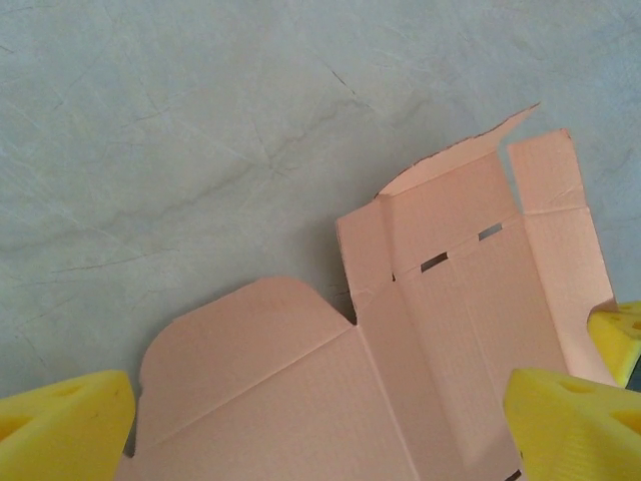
How far off are the gripper fingertips from the cardboard at x=473, y=290? (Unit: centimeters) No need to be exact. Use a full sentence.
The cardboard at x=473, y=290 is located 17cm from the end effector's fingertips.
